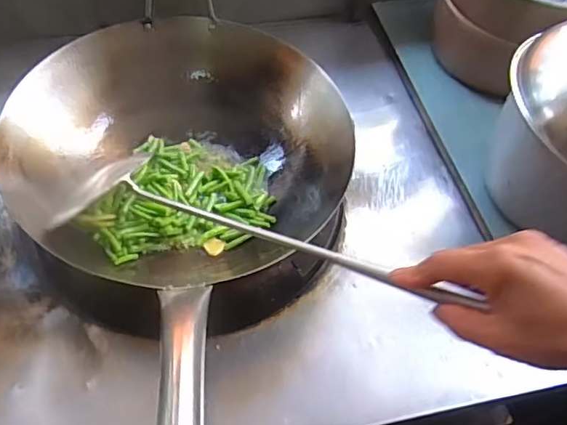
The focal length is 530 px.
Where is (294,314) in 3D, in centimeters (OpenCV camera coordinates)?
(1.0, 10.9, 54.7)

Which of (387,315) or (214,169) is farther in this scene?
(214,169)

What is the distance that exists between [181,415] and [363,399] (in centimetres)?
23.4

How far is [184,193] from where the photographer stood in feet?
1.939

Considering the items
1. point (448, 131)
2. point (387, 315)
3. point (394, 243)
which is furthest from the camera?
point (448, 131)

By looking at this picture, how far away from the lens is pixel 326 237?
58.1 cm

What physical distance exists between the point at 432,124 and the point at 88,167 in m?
0.417

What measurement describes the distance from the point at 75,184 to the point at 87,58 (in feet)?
0.569

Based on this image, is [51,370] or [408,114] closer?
[51,370]

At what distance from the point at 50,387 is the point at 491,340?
39.9cm

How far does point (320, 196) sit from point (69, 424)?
0.329 m

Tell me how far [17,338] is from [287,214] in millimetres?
303

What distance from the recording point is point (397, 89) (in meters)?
0.722

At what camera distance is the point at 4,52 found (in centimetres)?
70.9

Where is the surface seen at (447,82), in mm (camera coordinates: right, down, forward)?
(208, -162, 702)

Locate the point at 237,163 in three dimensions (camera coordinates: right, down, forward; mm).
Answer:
(-56, -55, 633)

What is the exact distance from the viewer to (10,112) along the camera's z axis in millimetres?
533

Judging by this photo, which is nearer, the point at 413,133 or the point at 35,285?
the point at 35,285

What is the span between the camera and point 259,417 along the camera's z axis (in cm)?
48.9

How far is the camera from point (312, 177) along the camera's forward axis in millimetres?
572

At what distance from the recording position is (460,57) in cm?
67.3

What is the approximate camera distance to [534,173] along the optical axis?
515 mm

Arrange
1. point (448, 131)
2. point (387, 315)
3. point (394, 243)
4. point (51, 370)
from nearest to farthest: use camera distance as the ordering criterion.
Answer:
point (51, 370) → point (387, 315) → point (394, 243) → point (448, 131)
